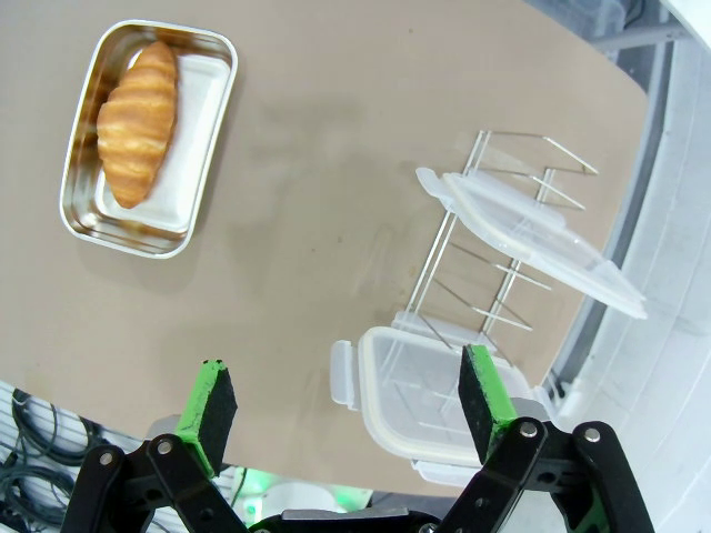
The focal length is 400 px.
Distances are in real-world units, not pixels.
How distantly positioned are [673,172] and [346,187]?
155.7 centimetres

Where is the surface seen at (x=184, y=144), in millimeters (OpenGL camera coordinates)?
(-155, 114, -323)

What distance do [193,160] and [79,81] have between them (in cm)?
15.3

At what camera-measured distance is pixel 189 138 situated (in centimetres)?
32.2

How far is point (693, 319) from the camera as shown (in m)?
1.026

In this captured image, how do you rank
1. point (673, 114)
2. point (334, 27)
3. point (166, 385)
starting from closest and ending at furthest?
point (334, 27) → point (166, 385) → point (673, 114)

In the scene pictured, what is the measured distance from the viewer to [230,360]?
37.7 cm

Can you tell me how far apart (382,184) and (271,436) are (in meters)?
0.284

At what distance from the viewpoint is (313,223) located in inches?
14.21

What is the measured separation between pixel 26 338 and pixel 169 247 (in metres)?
0.221

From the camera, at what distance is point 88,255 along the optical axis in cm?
33.1

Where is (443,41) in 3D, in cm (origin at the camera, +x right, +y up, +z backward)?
(8.0, 22.3, -33.9)

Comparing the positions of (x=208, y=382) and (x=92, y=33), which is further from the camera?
(x=92, y=33)

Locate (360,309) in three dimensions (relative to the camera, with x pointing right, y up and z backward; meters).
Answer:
(0.000, -0.034, -0.388)

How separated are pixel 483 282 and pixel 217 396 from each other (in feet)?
1.116

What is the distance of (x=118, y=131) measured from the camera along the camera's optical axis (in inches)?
10.31

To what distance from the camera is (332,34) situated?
0.321 metres

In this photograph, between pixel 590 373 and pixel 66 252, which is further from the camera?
pixel 590 373

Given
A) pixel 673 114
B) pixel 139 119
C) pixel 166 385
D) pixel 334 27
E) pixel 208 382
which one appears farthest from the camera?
pixel 673 114

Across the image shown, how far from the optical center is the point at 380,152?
0.356 meters

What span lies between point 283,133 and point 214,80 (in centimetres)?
8.1

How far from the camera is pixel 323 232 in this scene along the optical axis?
364 millimetres

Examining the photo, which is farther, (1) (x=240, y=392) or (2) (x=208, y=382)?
(1) (x=240, y=392)
